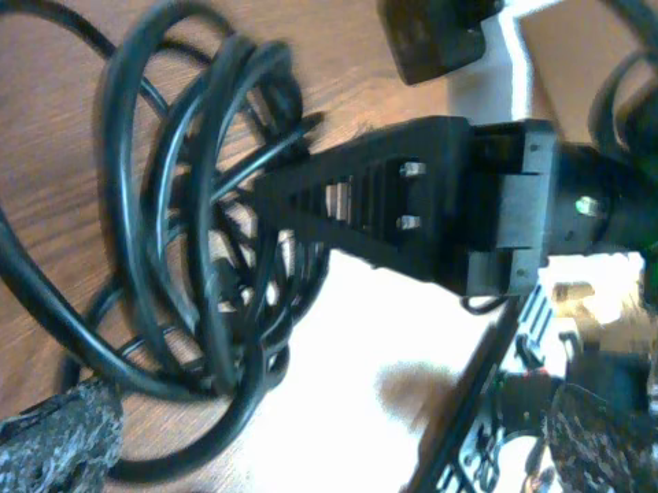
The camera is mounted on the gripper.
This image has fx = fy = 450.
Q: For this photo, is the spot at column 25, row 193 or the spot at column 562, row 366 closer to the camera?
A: Should be the spot at column 25, row 193.
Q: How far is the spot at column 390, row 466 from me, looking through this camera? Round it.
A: 38 centimetres, roughly.
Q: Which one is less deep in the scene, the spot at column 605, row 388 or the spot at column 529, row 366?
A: Closer: the spot at column 605, row 388
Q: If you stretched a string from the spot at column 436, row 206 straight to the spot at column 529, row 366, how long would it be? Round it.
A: Roughly 42 centimetres.
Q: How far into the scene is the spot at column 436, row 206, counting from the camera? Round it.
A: It's 17 centimetres away.
